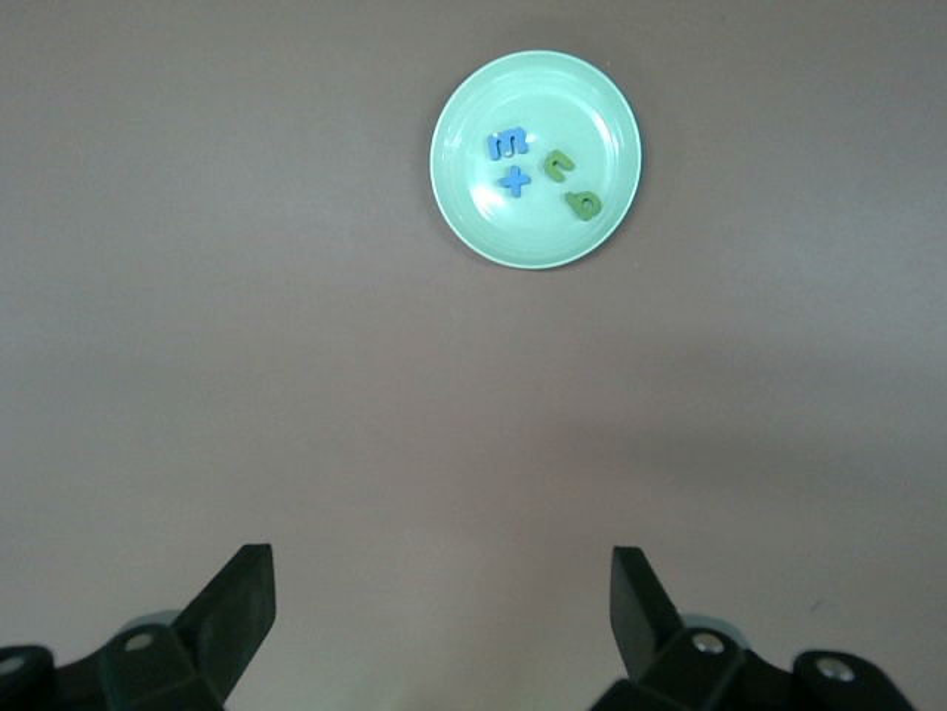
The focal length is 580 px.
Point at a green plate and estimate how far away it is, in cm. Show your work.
Location: (537, 141)
Endpoints: (487, 257), (584, 62)
Apparent size = √((584 − 487)² + (257 − 62)²) = 218 px
Actual size ≈ 19.9 cm
Distance = focal length × actual size / apparent size = 580 × 19.9 / 218 = 52.9 cm
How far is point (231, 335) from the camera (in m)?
0.62
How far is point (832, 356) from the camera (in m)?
0.57
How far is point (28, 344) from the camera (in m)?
0.65
